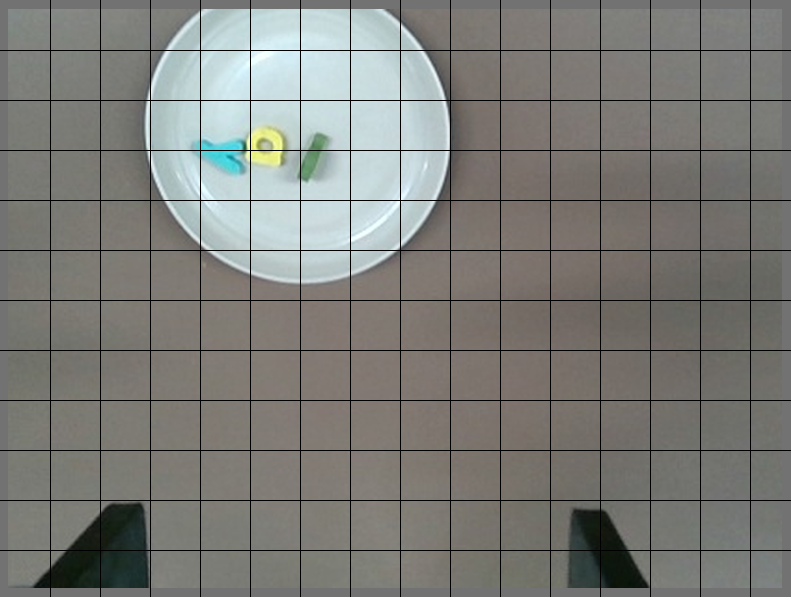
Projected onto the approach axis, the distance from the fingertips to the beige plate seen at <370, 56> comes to 334 millimeters.
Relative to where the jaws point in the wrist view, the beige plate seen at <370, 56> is 159 millimeters up.
